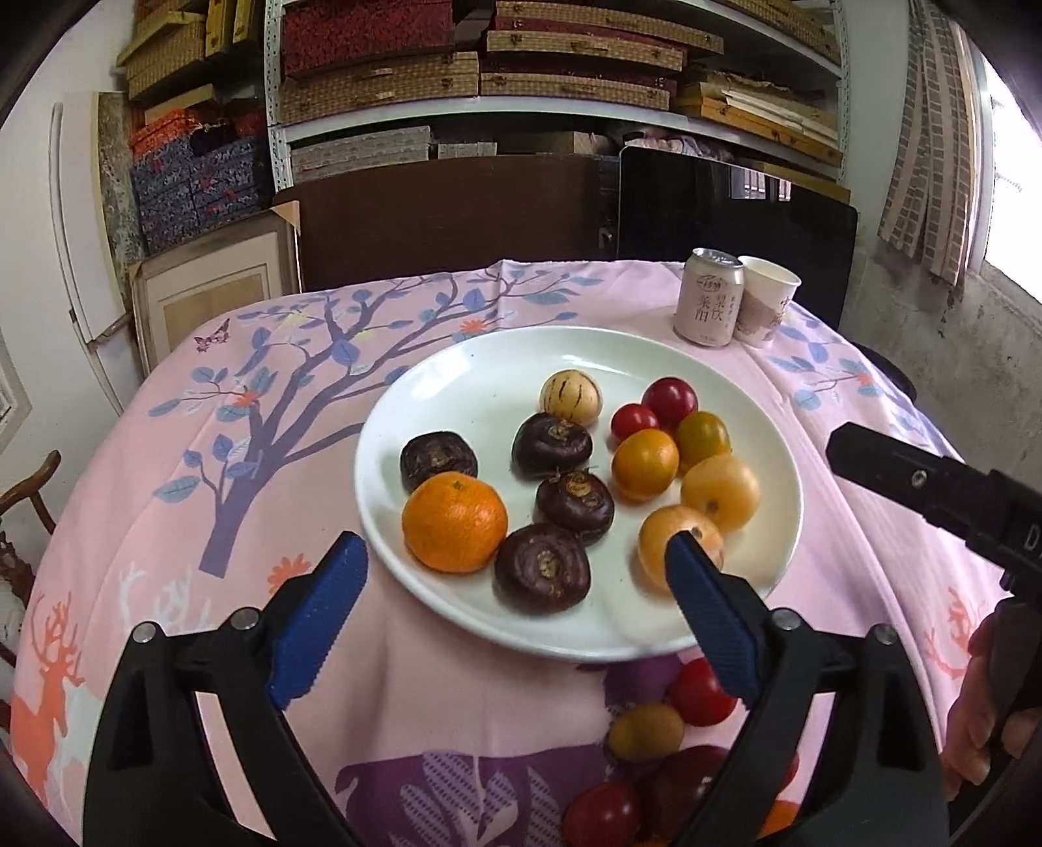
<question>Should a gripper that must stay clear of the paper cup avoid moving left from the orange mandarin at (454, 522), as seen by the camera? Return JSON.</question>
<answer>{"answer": "no"}</answer>
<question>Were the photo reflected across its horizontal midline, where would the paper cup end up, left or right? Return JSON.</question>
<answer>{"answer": "right"}</answer>
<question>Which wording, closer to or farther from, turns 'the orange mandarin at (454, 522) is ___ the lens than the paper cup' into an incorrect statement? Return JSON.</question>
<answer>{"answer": "farther from"}</answer>
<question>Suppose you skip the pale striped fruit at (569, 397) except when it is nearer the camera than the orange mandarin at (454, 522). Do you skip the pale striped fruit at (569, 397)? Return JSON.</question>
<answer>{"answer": "yes"}</answer>
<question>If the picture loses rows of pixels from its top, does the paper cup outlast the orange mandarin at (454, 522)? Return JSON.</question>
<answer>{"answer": "no"}</answer>
